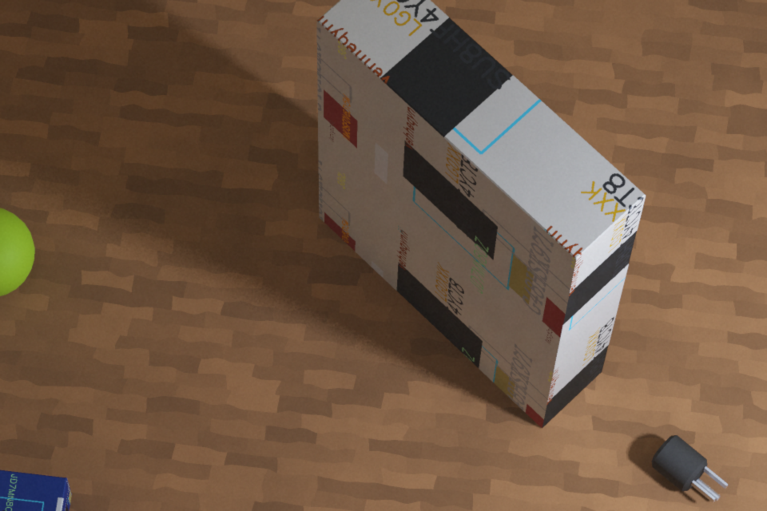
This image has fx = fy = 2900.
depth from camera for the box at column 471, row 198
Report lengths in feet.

5.6 ft.

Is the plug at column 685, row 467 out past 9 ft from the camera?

No.

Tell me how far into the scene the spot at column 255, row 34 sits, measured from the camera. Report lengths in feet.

6.6 ft.

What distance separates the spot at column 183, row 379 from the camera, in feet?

6.3 ft.

